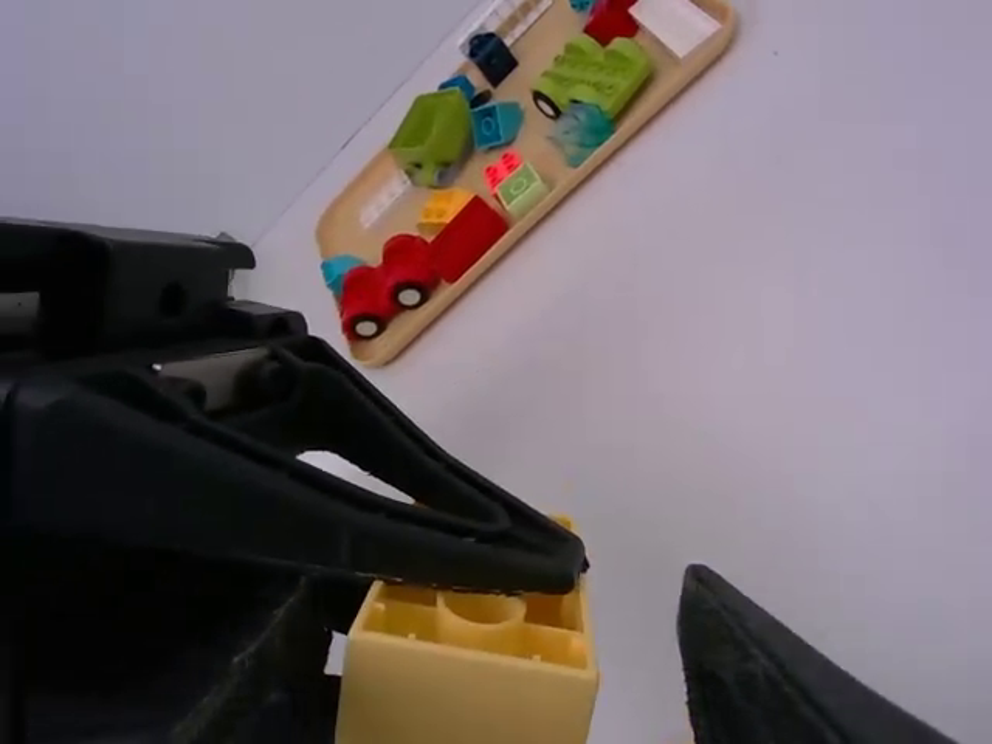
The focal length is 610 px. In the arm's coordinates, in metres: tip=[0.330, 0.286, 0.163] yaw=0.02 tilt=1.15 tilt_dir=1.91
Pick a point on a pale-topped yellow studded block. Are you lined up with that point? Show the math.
Pale-topped yellow studded block: pixel (445, 667)
Going straight down, the gripper lands at: (502, 602)
Error right in the image: about 0.001 m
Error up in the image: about -0.011 m
Image right, in the arm's axes = (cos(yaw), sin(yaw)) = (cos(0.02), sin(0.02)) = (1.000, 0.020)
Image up, in the arm's axes = (-sin(yaw), cos(yaw)) = (-0.020, 1.000)
Move = error right * image right + error up * image up = 0.001 * (1.000, 0.020) + (-0.011) * (-0.020, 1.000) = (0.001, -0.011) m
New position = tip + move = (0.330, 0.286) + (0.001, -0.011) = (0.331, 0.275) m
Length of the move = sqrt(0.001^2 + (-0.011)^2) = 0.011 m
Lined up (within 0.02 m)? 0.011 < 0.02, so yes
